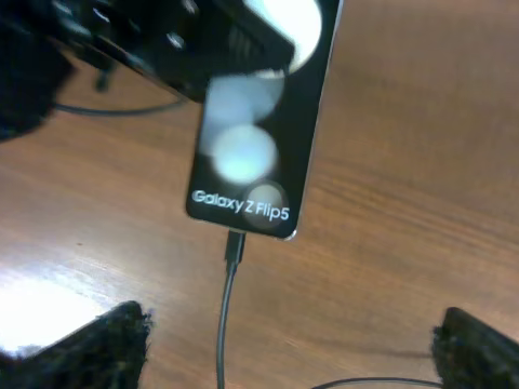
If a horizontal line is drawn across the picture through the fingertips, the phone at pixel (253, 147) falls above it.
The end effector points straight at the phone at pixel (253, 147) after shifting 25 millimetres left and 12 millimetres up.
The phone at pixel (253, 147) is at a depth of 200 millimetres.
